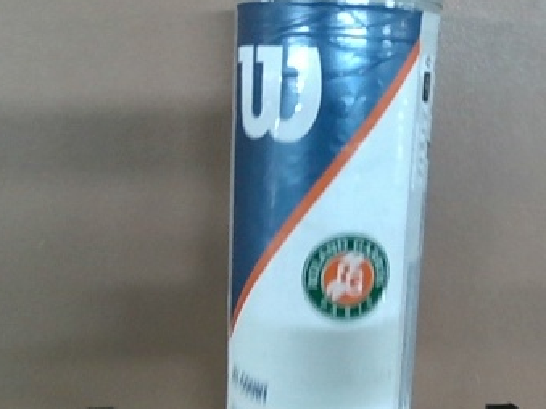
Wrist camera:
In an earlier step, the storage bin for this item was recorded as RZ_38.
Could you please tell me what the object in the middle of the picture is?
It is a Wilson tennis ball can with a Roland Garros logo on it.

Need depth of the slim white-and-blue tennis can @ (326, 287) from the camera.
20.1 cm.

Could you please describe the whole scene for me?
A blue and white Wilson tennis ball can with an orange diagonal stripe is seen against a plain brownish surface. A round green and orange Roland Garros logo is on its white part. Small dark shapes, probably the gripper's tips, just show at the bottom edge.

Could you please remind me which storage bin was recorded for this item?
The storage bin recorded for this item was RZ_38.

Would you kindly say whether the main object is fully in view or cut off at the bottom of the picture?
It is cut off at the bottom edge of the picture.

